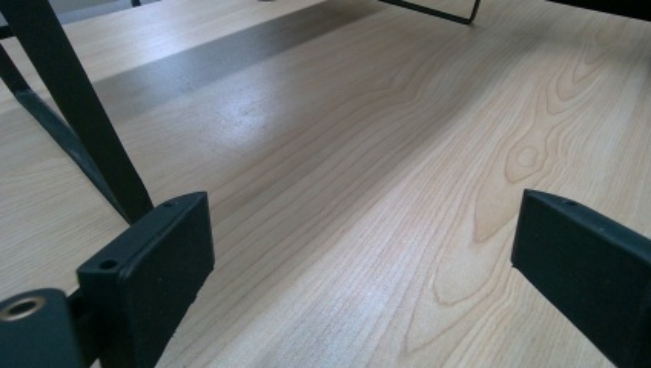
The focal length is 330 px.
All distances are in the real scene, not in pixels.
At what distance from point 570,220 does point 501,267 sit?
0.288ft

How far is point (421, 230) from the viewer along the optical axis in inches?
6.58

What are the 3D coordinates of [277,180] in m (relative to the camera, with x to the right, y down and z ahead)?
(-0.027, -0.002, 0.191)

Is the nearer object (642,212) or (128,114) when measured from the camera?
(642,212)

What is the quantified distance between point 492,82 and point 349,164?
0.172m

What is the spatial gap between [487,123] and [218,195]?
191mm

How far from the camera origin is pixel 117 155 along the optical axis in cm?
12.6

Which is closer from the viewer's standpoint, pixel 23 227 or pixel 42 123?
pixel 23 227

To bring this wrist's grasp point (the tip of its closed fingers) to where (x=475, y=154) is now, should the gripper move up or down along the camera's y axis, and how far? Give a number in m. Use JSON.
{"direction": "up", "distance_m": 0.026}

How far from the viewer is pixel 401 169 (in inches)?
7.90

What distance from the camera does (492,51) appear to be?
333 mm

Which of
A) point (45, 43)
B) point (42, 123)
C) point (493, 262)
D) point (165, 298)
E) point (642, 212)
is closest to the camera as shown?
point (165, 298)

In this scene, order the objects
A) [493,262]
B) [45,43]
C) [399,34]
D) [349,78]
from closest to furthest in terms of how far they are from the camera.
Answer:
[45,43] < [493,262] < [349,78] < [399,34]

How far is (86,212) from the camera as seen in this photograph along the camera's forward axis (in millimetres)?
170

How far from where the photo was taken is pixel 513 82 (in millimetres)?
287

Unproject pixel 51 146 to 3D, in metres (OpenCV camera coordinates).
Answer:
(-0.171, -0.024, 0.207)

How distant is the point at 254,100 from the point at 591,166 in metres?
0.233

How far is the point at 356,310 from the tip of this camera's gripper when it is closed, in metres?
0.052

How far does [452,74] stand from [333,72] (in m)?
0.105

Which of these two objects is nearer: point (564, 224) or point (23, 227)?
point (564, 224)

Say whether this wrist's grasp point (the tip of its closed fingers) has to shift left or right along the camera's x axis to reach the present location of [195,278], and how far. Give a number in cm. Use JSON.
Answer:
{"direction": "left", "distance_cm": 4.4}

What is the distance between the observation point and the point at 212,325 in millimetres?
130

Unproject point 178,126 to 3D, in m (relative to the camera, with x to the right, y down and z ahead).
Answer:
(-0.099, -0.039, 0.226)

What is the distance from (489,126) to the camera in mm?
237

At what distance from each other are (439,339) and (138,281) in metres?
0.113

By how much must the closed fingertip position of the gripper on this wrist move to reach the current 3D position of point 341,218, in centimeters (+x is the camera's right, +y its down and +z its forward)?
(-0.2, 1.1, 5.9)

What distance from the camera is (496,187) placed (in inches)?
7.53
